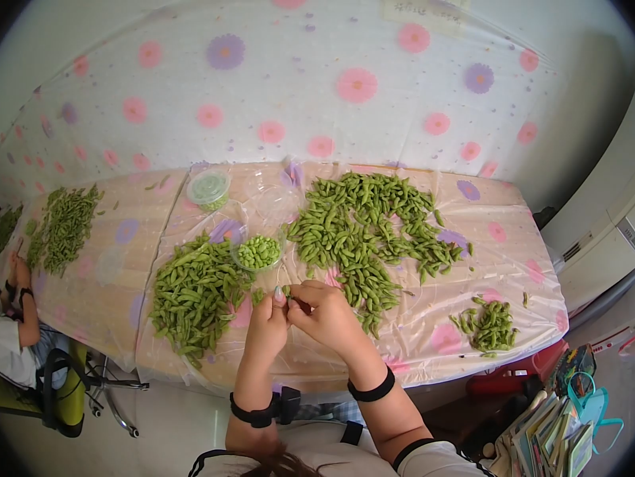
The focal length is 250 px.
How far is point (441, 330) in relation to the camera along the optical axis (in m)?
0.446

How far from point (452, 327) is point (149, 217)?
0.831 m

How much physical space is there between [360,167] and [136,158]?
2.523ft

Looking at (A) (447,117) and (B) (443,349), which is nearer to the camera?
(B) (443,349)

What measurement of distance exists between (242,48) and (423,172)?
25.07 inches

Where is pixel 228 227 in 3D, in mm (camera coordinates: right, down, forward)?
(-218, -26, 571)

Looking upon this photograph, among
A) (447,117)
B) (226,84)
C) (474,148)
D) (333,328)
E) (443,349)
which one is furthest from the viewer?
(474,148)

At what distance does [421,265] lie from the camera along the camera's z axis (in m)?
0.526

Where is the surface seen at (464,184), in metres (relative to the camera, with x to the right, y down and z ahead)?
(0.497, -0.182, 0.706)

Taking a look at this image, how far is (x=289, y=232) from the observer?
56.4 cm

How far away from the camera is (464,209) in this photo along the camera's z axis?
637 mm

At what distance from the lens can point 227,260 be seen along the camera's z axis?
0.520 meters

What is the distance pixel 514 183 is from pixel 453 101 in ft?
1.695

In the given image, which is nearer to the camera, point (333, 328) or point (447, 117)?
point (333, 328)

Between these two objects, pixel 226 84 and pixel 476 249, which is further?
pixel 476 249

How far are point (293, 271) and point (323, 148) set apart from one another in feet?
1.204

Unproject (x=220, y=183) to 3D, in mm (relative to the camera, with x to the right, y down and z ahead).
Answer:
(-243, -138, 566)

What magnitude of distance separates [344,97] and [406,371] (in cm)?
62.5

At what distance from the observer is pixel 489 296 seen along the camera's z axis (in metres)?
0.487

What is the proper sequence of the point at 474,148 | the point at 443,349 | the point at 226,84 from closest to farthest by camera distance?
the point at 443,349
the point at 226,84
the point at 474,148

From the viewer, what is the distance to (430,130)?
591mm

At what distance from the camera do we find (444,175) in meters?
0.710

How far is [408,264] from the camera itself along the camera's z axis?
20.82 inches
